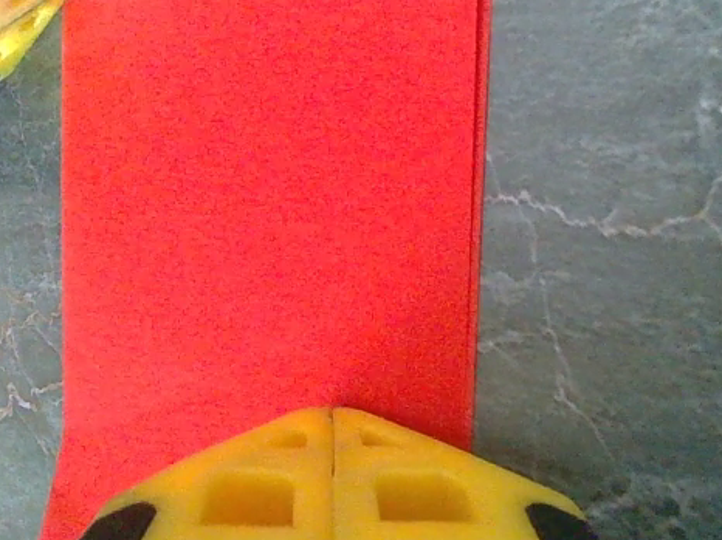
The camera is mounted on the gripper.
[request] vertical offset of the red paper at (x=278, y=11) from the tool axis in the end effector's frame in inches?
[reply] The up/down offset of the red paper at (x=278, y=11) from the tool axis, in the end effector's frame, is 2.3in up.
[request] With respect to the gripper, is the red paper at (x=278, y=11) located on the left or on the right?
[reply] In this image, the red paper at (x=278, y=11) sits on the gripper's left.
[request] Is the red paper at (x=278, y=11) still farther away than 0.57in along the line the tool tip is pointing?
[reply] Yep.
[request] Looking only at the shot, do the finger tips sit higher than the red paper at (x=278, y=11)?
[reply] Nope.
